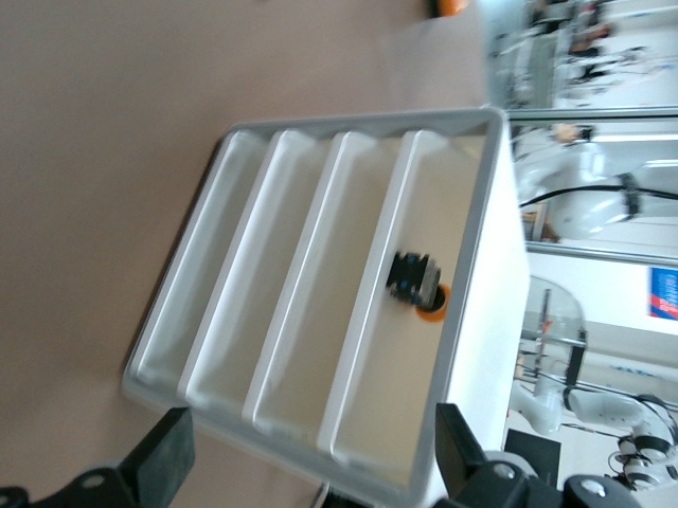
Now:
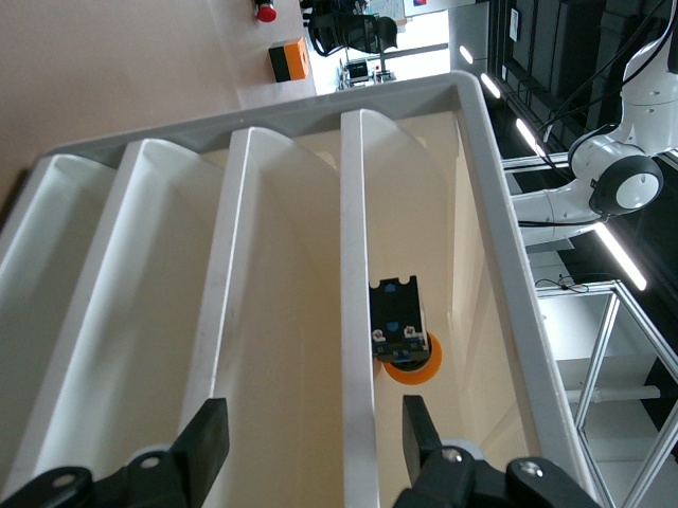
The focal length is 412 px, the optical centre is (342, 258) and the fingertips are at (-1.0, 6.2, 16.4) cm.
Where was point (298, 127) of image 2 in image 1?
[382, 132]
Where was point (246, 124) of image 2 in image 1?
[347, 128]
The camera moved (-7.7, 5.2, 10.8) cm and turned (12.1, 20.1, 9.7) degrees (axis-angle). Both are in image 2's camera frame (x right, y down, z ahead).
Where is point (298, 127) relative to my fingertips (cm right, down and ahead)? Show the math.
Same point in image 1: (382, 132)
Lens distortion: small
With the camera's turn undone = (382, 132) rotated by (-12.1, -20.1, -9.7) degrees = (222, 228)
Shift in y = 228 − 127 = 101 px
Pixels from centre = 228 − 258 = -30 px
Depth = (focal length × move down − pixels from centre × move ahead) / shift = (412 × 5.2 − (-30) × 10.8) / 101 = (2142.4 − (-324)) / 101 = 2466.4 / 101 = 24.4 cm
Right of the camera = (x − centre x) × depth / focal length = (298 − 342) × 24.4 / 412 = -2.6 cm
Down from the camera = (y − centre y) × depth / focal length = (127 − 258) × 24.4 / 412 = -7.8 cm
From the fingertips = (right, down, depth) − fingertips = (-2.6, -7.8, 24.4) − (-1.0, 6.2, 16.4) = (-1.6, -14.0, 8.0) cm
Between the fingers? no
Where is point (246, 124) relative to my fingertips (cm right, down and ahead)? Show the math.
Same point in image 1: (347, 128)
Lens distortion: small
With the camera's turn undone = (347, 128) rotated by (-12.1, -20.1, -9.7) degrees = (184, 228)
Shift in y = 228 − 124 = 104 px
Pixels from centre = 228 − 258 = -30 px
Depth = (focal length × move down − pixels from centre × move ahead) / shift = (412 × 5.2 − (-30) × 10.8) / 104 = (2142.4 − (-324)) / 104 = 2466.4 / 104 = 23.7 cm
Right of the camera = (x − centre x) × depth / focal length = (246 − 342) × 23.7 / 412 = -5.5 cm
Down from the camera = (y − centre y) × depth / focal length = (124 − 258) × 23.7 / 412 = -7.7 cm
From the fingertips = (right, down, depth) − fingertips = (-5.5, -7.7, 23.7) − (-1.0, 6.2, 16.4) = (-4.5, -13.9, 7.3) cm
Between the fingers? no
